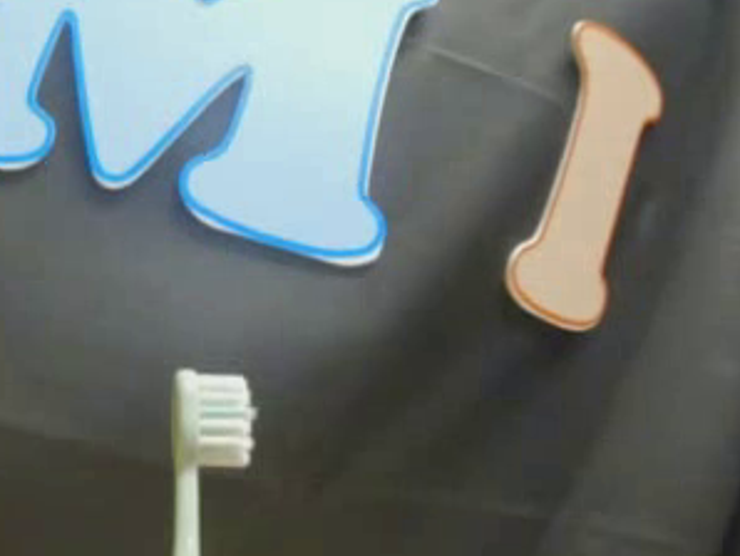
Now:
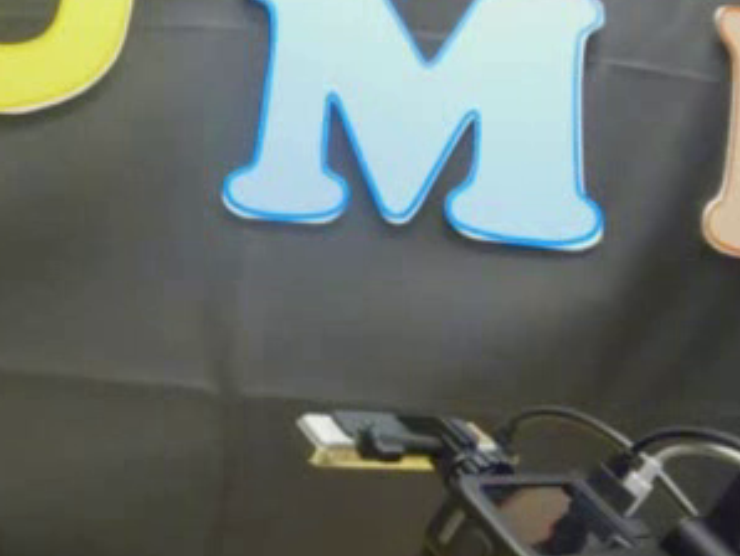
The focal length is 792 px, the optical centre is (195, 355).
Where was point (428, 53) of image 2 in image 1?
out of view
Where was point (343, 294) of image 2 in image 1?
[16, 268]
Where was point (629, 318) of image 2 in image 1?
[396, 367]
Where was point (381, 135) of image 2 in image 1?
[117, 72]
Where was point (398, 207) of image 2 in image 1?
[117, 166]
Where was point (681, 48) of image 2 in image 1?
[525, 55]
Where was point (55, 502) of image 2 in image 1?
out of view
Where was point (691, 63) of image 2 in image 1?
[534, 74]
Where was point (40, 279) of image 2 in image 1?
out of view
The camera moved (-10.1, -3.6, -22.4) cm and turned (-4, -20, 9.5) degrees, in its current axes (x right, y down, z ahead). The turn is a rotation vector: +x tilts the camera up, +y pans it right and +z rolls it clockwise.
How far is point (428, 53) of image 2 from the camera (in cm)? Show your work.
Match in image 1: out of view, so can't triangulate
Estimated depth ~ 80.1 cm
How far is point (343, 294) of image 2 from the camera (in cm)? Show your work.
Match in image 1: (16, 268)
Lens distortion: too large to triangulate
Estimated depth ~ 82.1 cm
